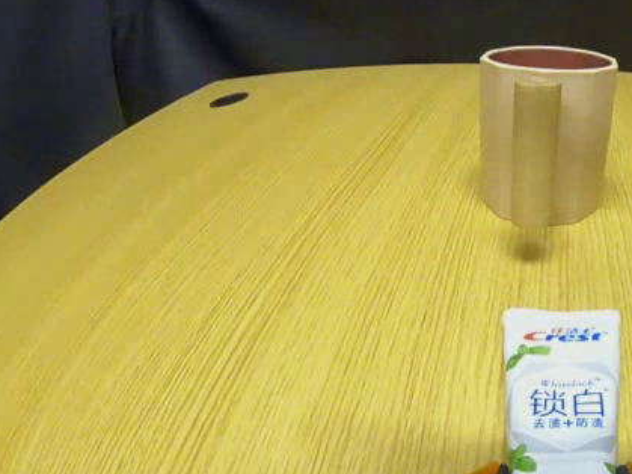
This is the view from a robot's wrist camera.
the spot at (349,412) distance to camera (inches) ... 7.1
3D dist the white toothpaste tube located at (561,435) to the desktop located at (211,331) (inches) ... 7.3
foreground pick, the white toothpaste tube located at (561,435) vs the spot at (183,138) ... white toothpaste tube located at (561,435)
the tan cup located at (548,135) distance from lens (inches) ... 7.4
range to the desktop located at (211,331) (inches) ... 9.8
